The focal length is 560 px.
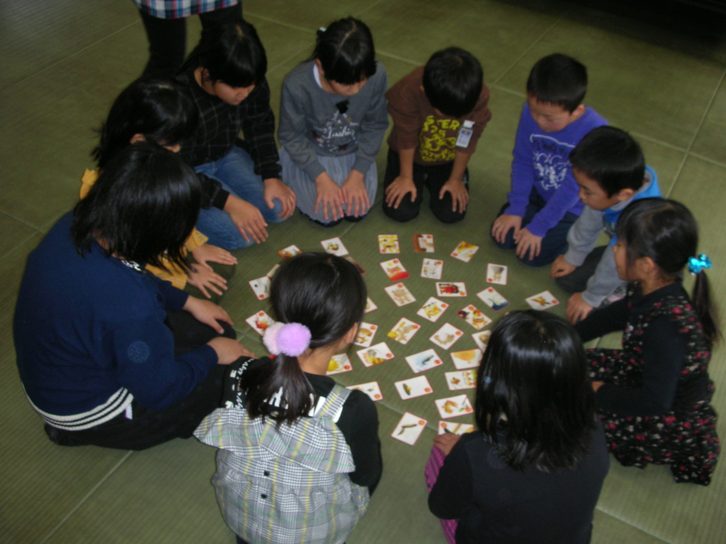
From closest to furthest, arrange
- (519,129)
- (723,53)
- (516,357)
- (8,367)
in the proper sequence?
(516,357) → (8,367) → (519,129) → (723,53)

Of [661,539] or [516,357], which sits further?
[661,539]

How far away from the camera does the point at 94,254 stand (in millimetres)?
1422

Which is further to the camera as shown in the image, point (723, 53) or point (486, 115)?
point (723, 53)

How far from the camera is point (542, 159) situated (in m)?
2.66

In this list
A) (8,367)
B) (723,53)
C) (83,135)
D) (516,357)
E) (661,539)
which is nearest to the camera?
(516,357)

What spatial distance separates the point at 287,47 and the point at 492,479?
3582mm

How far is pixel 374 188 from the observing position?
295cm

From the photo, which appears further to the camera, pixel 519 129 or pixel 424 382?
pixel 519 129

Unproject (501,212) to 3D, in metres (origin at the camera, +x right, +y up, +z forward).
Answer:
(0.71, 0.31, 2.88)

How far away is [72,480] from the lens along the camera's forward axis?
6.40ft

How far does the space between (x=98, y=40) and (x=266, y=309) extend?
9.27 ft

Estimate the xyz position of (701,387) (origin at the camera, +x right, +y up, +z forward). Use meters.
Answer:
(1.06, -0.36, 1.75)

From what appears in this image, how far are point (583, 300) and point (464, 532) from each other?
48.2 inches

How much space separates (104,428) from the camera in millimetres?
1815

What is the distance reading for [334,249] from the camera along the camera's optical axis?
2.75 meters

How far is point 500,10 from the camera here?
4785 mm

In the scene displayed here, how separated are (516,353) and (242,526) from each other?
0.89 m

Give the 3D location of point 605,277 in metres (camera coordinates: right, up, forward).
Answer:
(0.97, -0.02, 2.25)

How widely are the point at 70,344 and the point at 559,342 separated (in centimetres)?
123

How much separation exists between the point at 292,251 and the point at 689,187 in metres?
2.28

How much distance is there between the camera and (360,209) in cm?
286

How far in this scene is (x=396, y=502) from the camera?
194 cm
